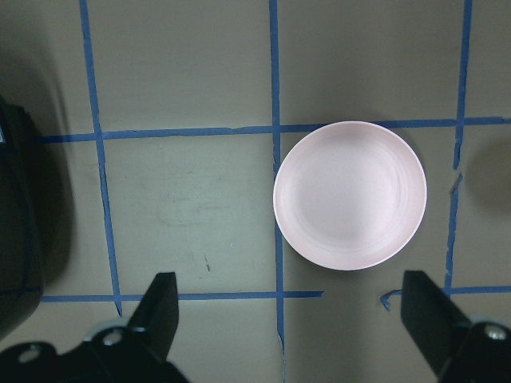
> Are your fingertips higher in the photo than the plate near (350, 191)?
no
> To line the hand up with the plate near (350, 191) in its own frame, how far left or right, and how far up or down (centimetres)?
right: 10.0 cm, down: 3.5 cm
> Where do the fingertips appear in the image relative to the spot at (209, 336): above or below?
above
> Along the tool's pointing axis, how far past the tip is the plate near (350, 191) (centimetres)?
~35.0 cm
